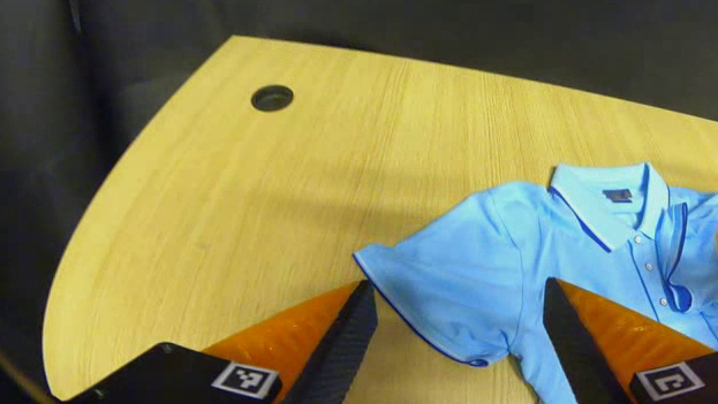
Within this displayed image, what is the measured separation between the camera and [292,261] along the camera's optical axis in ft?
1.07

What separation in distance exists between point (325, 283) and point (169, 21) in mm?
514

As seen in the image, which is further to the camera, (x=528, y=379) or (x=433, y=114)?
(x=433, y=114)

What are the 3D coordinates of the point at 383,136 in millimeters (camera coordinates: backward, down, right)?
(-429, -87, 28)

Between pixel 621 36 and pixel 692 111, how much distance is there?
25.3cm

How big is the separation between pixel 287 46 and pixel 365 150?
294mm

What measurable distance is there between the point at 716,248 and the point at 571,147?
24.9 centimetres

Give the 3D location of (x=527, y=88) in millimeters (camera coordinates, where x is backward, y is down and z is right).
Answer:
(-499, -197, 256)

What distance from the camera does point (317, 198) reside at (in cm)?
37.1

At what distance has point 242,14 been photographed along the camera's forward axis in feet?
1.71

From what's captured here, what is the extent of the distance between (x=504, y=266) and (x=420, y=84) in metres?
0.32

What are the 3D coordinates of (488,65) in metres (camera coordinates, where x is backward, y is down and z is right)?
(-0.500, -0.236, 0.192)

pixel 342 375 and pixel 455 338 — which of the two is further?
pixel 455 338

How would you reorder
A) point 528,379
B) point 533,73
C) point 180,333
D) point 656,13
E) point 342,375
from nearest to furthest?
point 342,375, point 528,379, point 180,333, point 656,13, point 533,73

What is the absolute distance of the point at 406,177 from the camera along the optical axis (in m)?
0.39

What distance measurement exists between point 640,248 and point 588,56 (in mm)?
336

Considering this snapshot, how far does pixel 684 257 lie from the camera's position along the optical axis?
28.5cm

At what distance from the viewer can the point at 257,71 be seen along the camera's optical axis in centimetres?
50.8

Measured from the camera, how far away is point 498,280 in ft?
1.01

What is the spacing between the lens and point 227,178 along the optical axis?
0.38 metres

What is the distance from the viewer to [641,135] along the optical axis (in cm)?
42.6

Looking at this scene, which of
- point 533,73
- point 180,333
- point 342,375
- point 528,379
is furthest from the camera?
point 533,73

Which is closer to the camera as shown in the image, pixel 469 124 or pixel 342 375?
pixel 342 375
